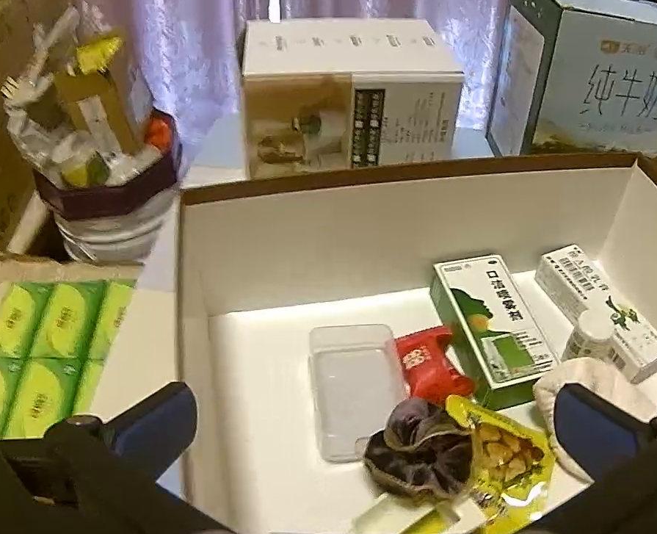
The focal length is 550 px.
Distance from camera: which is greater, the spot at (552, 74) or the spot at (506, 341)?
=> the spot at (552, 74)
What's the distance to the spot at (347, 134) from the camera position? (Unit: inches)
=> 17.8 inches
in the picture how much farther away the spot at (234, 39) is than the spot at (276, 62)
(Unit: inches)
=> 37.6 inches
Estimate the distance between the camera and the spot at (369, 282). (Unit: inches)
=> 16.1 inches
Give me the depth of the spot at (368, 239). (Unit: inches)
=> 15.0 inches
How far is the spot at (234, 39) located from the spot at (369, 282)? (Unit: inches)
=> 46.9 inches
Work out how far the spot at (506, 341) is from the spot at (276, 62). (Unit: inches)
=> 11.1 inches
